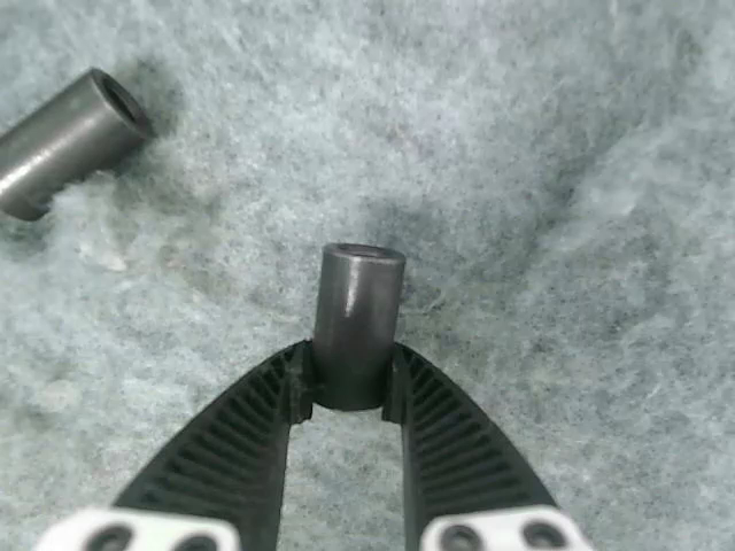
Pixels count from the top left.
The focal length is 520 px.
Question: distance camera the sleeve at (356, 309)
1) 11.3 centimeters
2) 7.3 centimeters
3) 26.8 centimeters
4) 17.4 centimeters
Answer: 1) 11.3 centimeters

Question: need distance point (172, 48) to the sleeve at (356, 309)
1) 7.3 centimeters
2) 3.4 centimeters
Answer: 1) 7.3 centimeters

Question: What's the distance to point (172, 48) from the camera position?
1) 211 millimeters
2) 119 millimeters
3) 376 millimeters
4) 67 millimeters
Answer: 2) 119 millimeters

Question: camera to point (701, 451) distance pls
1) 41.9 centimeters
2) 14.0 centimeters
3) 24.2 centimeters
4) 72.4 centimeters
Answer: 2) 14.0 centimeters

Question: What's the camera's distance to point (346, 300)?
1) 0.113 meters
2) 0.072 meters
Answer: 1) 0.113 meters

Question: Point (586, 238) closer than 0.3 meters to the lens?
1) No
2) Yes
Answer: 2) Yes

